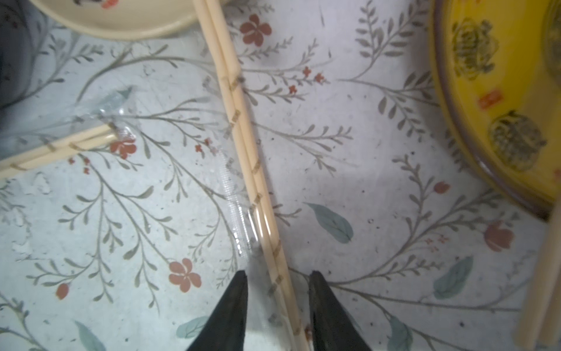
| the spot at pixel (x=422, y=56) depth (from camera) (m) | 0.09 |
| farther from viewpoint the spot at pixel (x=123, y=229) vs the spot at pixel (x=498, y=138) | spot at pixel (x=123, y=229) |
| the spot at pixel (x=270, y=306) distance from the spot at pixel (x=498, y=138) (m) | 0.13 |
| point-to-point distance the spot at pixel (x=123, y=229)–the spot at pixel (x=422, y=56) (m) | 0.17 |
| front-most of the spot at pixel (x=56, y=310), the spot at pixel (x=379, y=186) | spot at pixel (x=379, y=186) |
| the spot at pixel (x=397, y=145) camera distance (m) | 0.09 |
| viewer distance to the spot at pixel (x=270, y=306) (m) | 0.10 |
